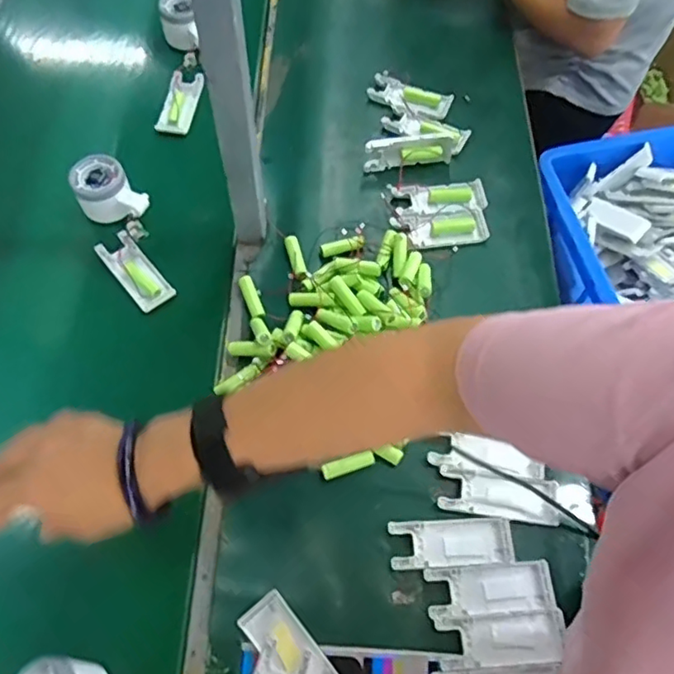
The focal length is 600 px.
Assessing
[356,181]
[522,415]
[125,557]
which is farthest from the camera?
[356,181]

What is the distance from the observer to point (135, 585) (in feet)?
1.695

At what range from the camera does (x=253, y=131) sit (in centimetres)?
77.7

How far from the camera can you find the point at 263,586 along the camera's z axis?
50.8 cm

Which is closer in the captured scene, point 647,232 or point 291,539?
point 291,539

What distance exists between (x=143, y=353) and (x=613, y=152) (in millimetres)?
691

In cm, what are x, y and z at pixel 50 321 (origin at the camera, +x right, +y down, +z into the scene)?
(-30.6, -1.6, 63.9)

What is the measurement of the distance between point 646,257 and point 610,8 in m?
0.333

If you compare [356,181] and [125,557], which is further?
[356,181]

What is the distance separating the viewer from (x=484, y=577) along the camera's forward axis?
517mm

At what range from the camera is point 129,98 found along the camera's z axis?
2.597 feet

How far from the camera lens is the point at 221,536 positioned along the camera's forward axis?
52.7 cm

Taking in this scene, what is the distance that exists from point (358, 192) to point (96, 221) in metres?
0.310

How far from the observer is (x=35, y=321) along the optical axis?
2.092 ft

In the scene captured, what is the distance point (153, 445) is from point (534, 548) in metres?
0.344

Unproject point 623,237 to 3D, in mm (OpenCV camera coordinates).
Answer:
(402, -140, 839)

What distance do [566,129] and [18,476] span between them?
1.009 m

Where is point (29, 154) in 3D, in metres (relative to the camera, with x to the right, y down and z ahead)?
(-0.381, -0.227, 0.739)

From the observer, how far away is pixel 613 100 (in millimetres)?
1034

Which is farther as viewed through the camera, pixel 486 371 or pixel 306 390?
pixel 306 390

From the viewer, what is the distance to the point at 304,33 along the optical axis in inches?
33.36

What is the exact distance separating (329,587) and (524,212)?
0.457 m

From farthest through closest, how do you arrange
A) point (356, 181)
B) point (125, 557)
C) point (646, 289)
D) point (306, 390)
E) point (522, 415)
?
point (646, 289) > point (356, 181) > point (125, 557) > point (306, 390) > point (522, 415)
